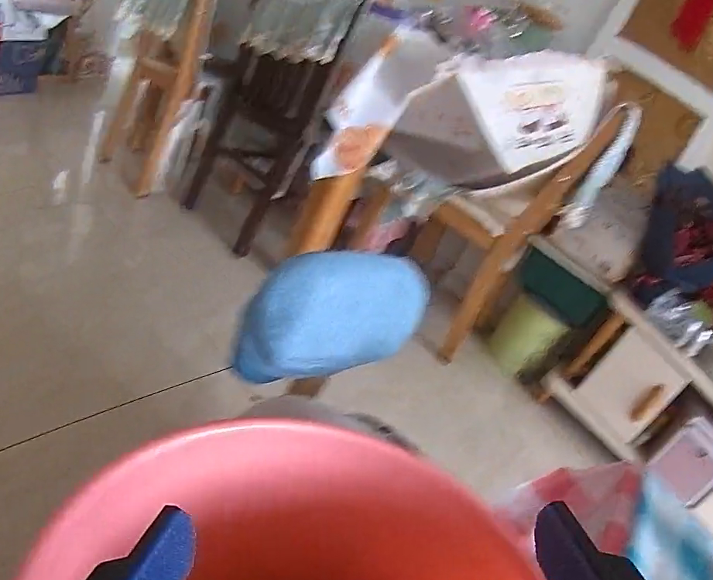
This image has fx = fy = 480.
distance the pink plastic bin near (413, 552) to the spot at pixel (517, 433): 116 centimetres
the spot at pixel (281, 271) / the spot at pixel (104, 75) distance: 325 centimetres
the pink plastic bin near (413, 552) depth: 19 centimetres
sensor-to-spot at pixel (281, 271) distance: 41 centimetres
